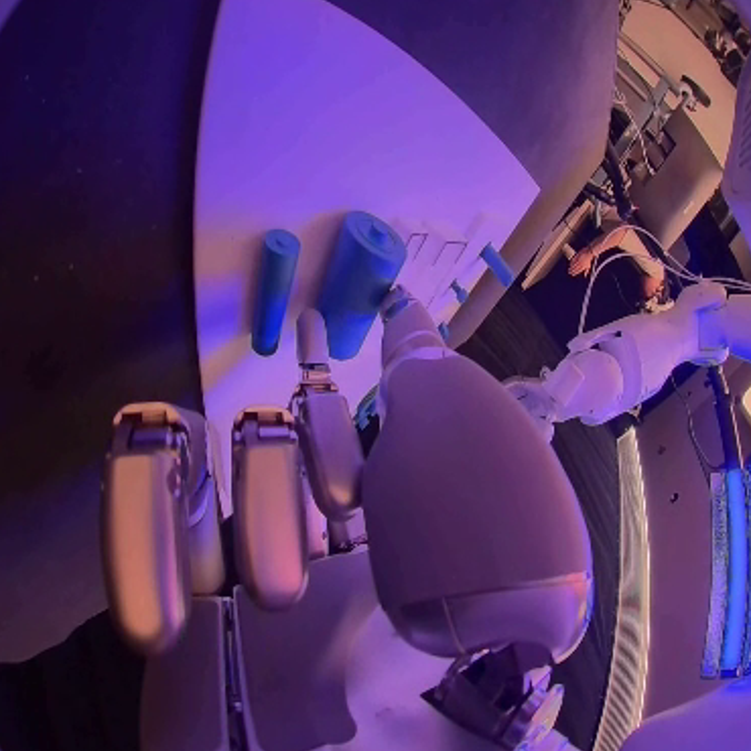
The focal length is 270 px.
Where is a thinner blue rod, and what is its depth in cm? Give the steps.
Pixel: (275, 289)
Endpoints: (264, 356), (283, 230)
Apparent size = √((283 − 264)² + (356 − 230)²) = 127 px
True size ≈ 4.9 cm
Distance from the camera = focal length × true size ÷ apparent size = 270 × 4.9 ÷ 127 = 10.4 cm
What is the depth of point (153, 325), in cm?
8.6
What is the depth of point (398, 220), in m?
0.146
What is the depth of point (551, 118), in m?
0.171
